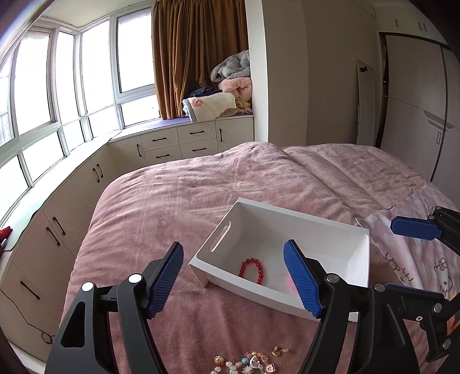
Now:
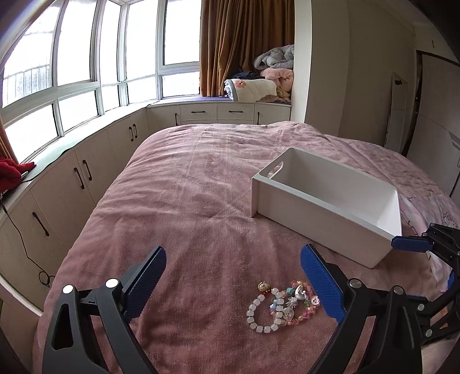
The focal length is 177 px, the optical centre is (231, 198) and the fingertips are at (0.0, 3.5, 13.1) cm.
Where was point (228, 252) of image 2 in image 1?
[183, 332]
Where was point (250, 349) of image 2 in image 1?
out of view
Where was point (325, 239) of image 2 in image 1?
[281, 305]
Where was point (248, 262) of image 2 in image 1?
[202, 340]
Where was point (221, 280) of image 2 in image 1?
[180, 357]
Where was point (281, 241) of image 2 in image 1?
[233, 313]
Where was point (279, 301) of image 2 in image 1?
[233, 373]
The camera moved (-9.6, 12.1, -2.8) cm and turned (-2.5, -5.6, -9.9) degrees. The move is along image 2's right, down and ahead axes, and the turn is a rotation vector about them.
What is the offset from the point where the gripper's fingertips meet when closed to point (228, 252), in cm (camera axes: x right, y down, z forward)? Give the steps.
Same point in image 1: (183, 332)
Lens distortion: too large to triangulate
Estimated depth: about 28.8 cm
Right of the camera: about -0.5 cm
Down from the camera: about 9.1 cm
From the fingertips = (right, down, depth) - fingertips = (-0.5, 9.1, 28.8) - (0.0, 3.5, 13.1) = (-0.5, 5.6, 15.7) cm
Between the fingers? no
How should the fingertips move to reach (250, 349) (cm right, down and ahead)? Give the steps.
Same point in image 1: out of view, so can't triangulate
Estimated depth: about 16.9 cm
Right of the camera: about 2.5 cm
Down from the camera: about 19.8 cm
From the fingertips = (right, down, depth) - fingertips = (2.5, 19.8, 16.9) - (0.0, 3.5, 13.1) = (2.5, 16.3, 3.8) cm
Between the fingers? no
